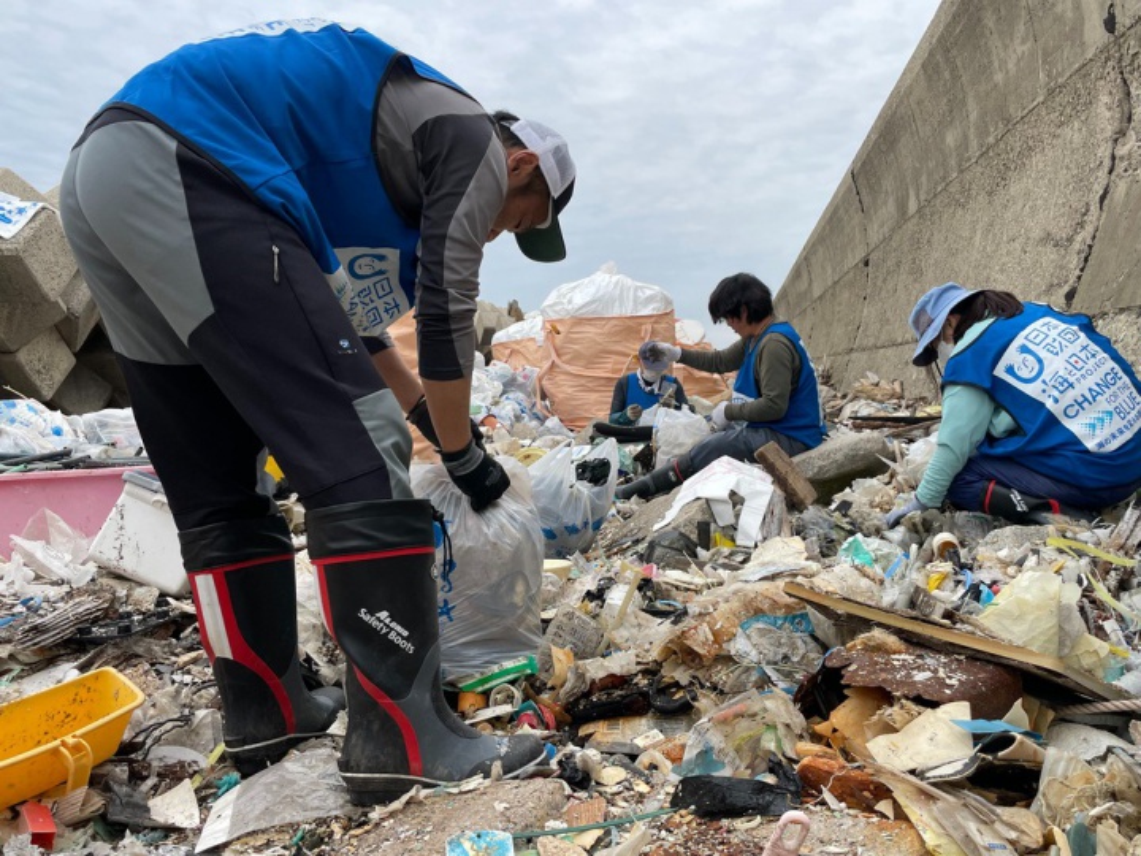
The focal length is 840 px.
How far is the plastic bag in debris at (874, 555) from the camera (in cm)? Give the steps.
Endpoints: (842, 543), (900, 557)
Actual size ≈ 21.0 cm
Apparent size = √((900 − 842)² + (557 − 543)²) = 60 px
Distance = focal length × actual size ÷ apparent size = 840 × 21.0 ÷ 60 = 294.0 cm
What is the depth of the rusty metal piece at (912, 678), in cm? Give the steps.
Endpoints: (832, 652), (1021, 697)
Actual size ≈ 37.9 cm
Apparent size = √((1021 − 832)² + (697 − 652)²) = 194 px
Distance = focal length × actual size ÷ apparent size = 840 × 37.9 ÷ 194 = 164.1 cm
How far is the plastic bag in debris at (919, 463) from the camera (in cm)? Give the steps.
Endpoints: (933, 432), (911, 488)
Actual size ≈ 28.3 cm
Apparent size = √((933 − 911)² + (488 − 432)²) = 60 px
Distance = focal length × actual size ÷ apparent size = 840 × 28.3 ÷ 60 = 396.2 cm
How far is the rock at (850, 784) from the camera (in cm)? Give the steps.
Endpoints: (801, 761), (890, 799)
Actual size ≈ 16.4 cm
Apparent size = √((890 − 801)² + (799 − 761)²) = 97 px
Distance = focal length × actual size ÷ apparent size = 840 × 16.4 ÷ 97 = 142.0 cm
